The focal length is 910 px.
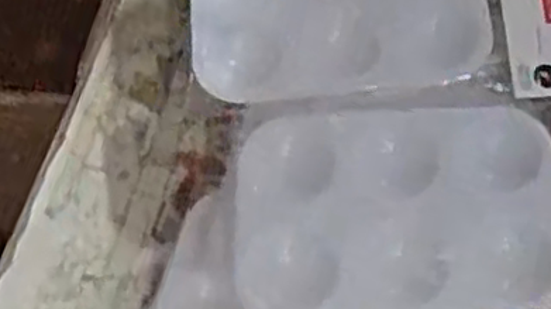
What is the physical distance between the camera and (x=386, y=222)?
0.344 metres

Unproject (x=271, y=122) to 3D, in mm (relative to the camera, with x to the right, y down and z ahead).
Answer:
(-2, -13, 363)

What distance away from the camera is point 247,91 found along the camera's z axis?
373 mm

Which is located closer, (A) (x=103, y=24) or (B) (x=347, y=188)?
(B) (x=347, y=188)

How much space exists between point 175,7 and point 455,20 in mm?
220

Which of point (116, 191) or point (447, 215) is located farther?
point (116, 191)

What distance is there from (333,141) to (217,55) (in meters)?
0.065

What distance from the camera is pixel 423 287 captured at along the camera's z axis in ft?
1.092

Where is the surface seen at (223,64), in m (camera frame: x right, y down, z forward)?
(-0.022, -0.038, 0.382)

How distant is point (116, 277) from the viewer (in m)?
0.436

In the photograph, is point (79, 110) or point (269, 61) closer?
point (269, 61)

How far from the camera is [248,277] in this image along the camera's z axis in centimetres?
34.6

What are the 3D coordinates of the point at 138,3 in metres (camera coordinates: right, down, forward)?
(-0.083, -0.092, 0.554)

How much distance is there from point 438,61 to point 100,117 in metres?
0.214

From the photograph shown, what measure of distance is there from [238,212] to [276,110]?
4.3cm

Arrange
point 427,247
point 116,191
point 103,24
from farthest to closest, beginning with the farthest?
point 103,24 > point 116,191 > point 427,247

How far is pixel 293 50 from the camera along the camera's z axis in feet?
1.232

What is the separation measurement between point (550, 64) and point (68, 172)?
0.828ft

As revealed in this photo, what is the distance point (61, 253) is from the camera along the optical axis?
1.465 feet

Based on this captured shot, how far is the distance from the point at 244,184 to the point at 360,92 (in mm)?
60

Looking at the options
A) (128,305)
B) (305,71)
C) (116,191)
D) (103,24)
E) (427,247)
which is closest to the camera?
(427,247)

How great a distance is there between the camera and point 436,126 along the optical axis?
35.6cm

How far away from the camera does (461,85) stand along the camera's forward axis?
0.362 meters
